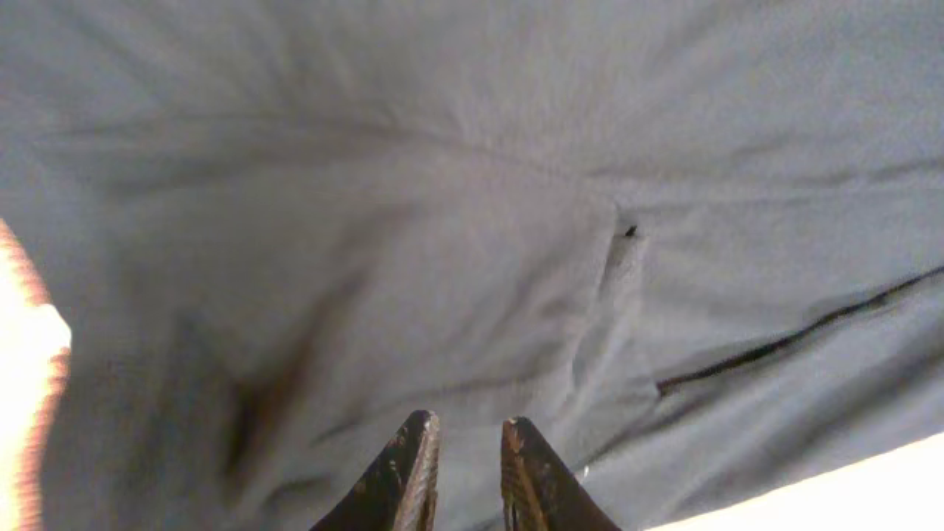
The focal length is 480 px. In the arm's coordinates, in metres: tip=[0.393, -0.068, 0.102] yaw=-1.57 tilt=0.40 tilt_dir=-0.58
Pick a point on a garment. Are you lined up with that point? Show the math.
Garment: at (332, 186)
Spot straight below the gripper: (414, 315)
Error right in the picture: about -0.031 m
Error up in the picture: about 0.053 m
Picture right, in the arm's axes = (cos(yaw), sin(yaw)) = (cos(-1.57), sin(-1.57)) = (0.001, -1.000)
Picture up, in the arm's axes = (-sin(yaw), cos(yaw)) = (1.000, 0.001)
Move = error right * picture right + error up * picture up = -0.031 * (0.001, -1.000) + 0.053 * (1.000, 0.001) = (0.053, 0.031) m
Goal = tip + move = (0.393, -0.068) + (0.053, 0.031) = (0.446, -0.037) m
Length of the move = sqrt(0.053^2 + 0.031^2) = 0.061 m
Lined up (within 0.02 m)? 0.061 >= 0.02, so no
